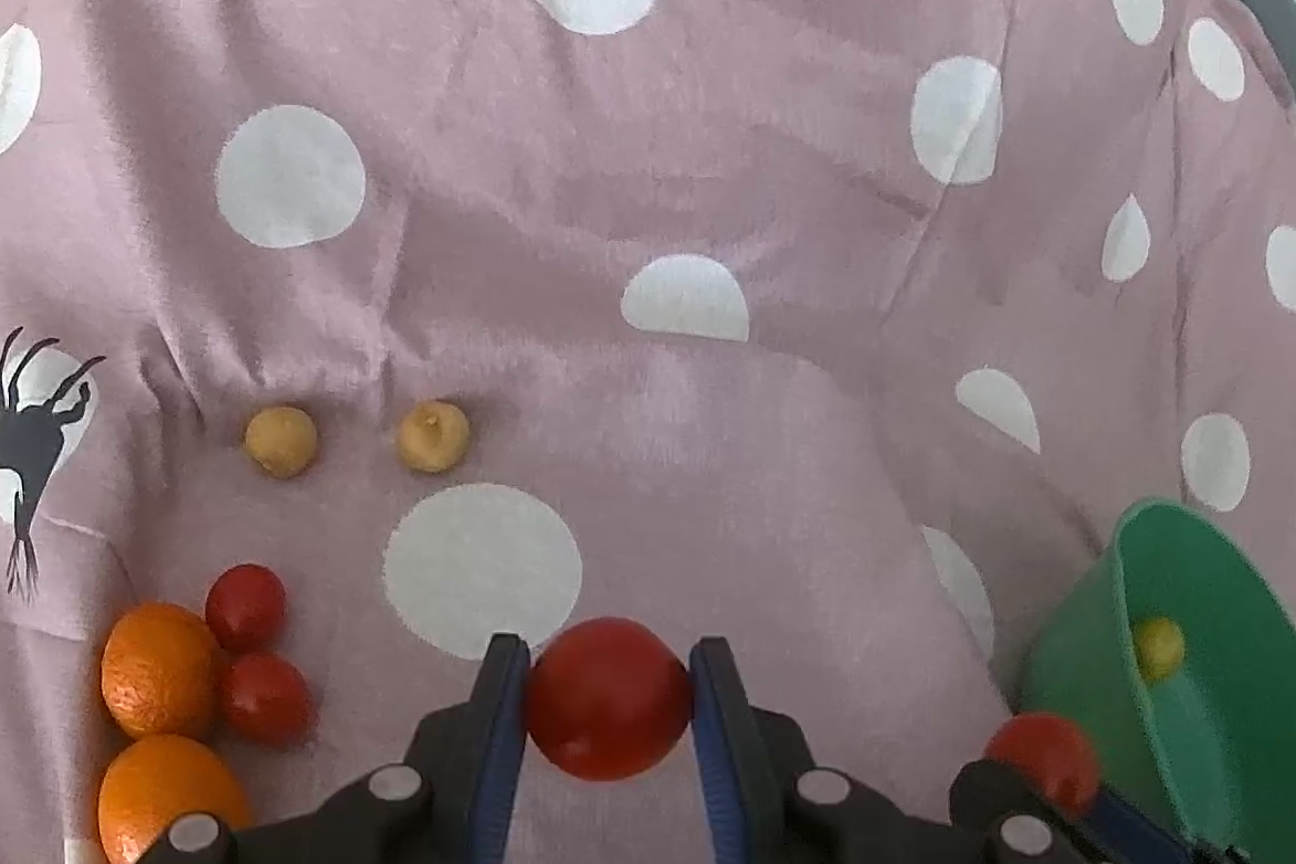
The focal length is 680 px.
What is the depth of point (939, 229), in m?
0.324
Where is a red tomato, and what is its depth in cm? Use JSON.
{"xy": [608, 713], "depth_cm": 10.7}
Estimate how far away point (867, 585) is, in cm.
23.7
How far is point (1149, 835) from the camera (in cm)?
10.5
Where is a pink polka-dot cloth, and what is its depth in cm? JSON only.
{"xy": [617, 208], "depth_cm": 30.0}
